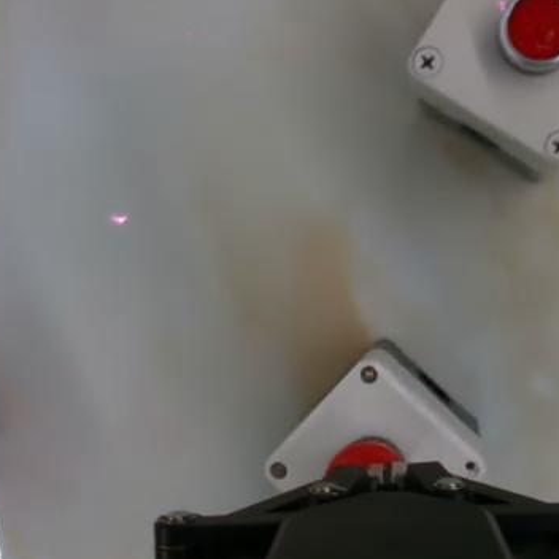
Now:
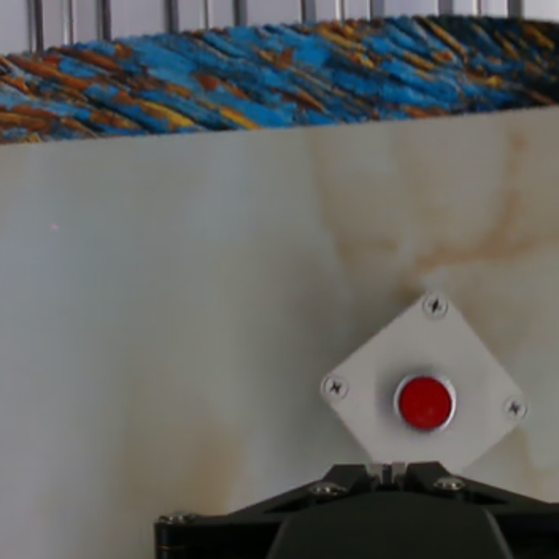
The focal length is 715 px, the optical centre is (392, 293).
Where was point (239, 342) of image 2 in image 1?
[296, 62]
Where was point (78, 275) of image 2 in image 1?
[99, 59]
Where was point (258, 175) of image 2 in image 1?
out of view
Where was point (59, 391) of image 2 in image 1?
[128, 192]
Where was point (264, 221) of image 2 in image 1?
out of view
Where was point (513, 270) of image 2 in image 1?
out of view
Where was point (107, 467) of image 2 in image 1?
[209, 253]
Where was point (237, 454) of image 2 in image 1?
[340, 186]
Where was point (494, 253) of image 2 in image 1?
out of view
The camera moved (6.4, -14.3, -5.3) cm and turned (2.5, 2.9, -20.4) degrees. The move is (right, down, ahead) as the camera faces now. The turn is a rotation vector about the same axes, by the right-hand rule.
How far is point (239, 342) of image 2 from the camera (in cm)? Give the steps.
In image 1: (296, 62)
Lens distortion: small
Corrected for the turn = (296, 62) rotated by (-2.5, -2.9, 20.4) degrees = (342, 69)
Parallax in y = 69 - 342 = -273 px
Pixels from centre = 69 - 293 = -224 px
Depth = (focal length * move down - pixels from centre * move ahead) / parallax = (715 * (-14.3) - (-224) * (-5.3)) / (-273) = (-10224.5 - 1187.2) / (-273) = -11411.7 / (-273) = 41.8 cm
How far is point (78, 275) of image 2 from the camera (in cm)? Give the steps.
In image 1: (99, 59)
Lens distortion: small
Corrected for the turn = (99, 59) rotated by (-2.5, -2.9, 20.4) degrees = (158, -5)
Parallax in y = -5 - 275 = -280 px
Pixels from centre = -5 - 293 = -298 px
Depth = (focal length * move down - pixels from centre * move ahead) / parallax = (715 * (-14.3) - (-298) * (-5.3)) / (-280) = (-10224.5 - 1579.4) / (-280) = -11803.9 / (-280) = 42.2 cm
